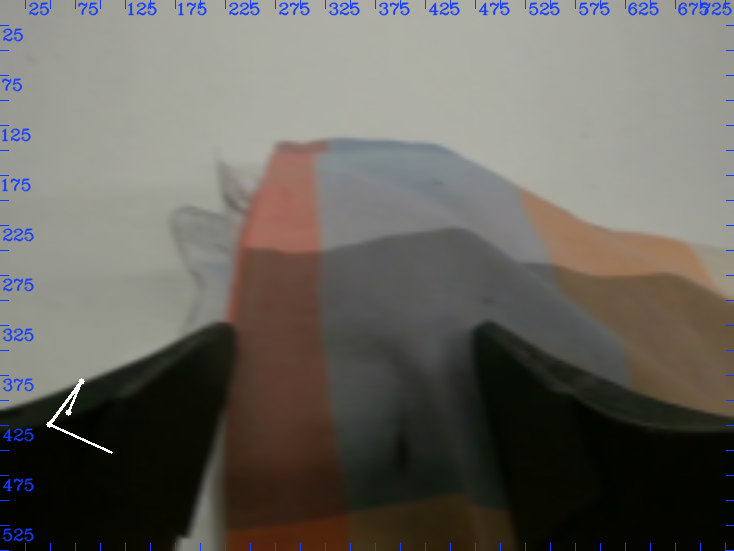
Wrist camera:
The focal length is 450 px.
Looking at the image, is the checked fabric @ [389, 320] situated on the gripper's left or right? right
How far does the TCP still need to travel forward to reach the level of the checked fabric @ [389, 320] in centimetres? 0.7 cm
